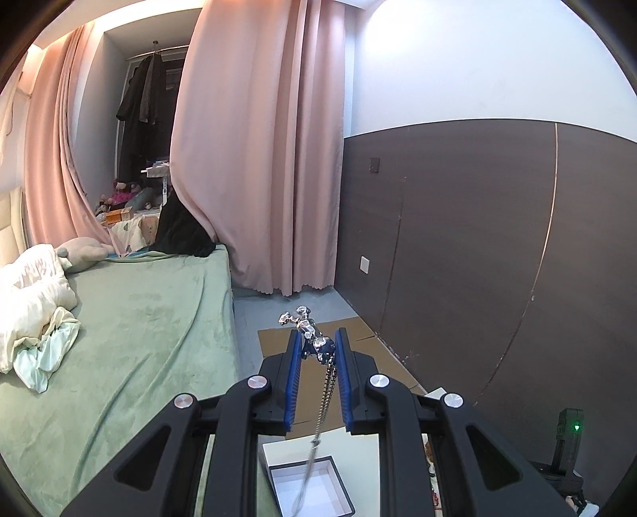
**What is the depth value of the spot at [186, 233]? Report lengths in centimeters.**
It's roughly 127.6 centimeters from the lens.

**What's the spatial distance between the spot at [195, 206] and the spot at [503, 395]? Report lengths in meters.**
approx 1.745 meters

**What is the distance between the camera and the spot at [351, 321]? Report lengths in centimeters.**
Maybe 160.4 centimeters.

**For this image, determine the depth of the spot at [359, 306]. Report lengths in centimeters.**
163.1 centimeters.

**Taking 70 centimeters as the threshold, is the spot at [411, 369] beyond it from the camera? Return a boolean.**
true

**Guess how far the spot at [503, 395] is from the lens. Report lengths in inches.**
Estimated at 24.1 inches.

